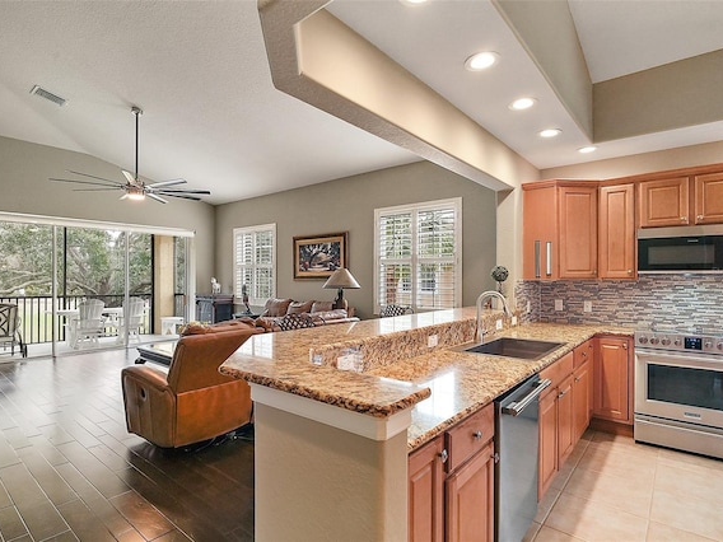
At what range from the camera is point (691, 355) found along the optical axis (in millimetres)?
3079

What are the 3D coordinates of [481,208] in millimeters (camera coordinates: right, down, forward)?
(1488, -785, 4895)

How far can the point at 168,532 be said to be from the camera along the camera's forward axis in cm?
210

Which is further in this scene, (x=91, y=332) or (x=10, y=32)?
(x=91, y=332)

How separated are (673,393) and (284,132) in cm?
497

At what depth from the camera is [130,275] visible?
7.63 metres

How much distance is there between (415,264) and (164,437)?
3.74 meters

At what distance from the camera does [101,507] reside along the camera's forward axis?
2309 mm

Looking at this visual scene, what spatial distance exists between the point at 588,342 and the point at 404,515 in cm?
304

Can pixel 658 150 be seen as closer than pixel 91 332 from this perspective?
Yes

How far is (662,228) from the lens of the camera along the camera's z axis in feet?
11.6

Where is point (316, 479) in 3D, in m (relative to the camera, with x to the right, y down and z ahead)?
(-0.13, 0.58, 1.09)

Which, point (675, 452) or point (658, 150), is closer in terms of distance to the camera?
point (675, 452)

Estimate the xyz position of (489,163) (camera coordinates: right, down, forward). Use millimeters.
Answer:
(1084, -917, 3356)

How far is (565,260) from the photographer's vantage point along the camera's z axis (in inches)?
153

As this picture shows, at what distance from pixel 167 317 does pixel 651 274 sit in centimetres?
836

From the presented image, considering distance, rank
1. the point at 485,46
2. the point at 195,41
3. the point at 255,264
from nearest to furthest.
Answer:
the point at 485,46 → the point at 195,41 → the point at 255,264

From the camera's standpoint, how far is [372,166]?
593cm

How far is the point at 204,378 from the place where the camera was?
115 inches

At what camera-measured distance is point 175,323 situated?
825 cm

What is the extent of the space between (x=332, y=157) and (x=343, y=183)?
2.56ft

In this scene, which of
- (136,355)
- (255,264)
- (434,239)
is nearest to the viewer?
(434,239)

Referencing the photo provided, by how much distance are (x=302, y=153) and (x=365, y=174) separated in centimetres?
106
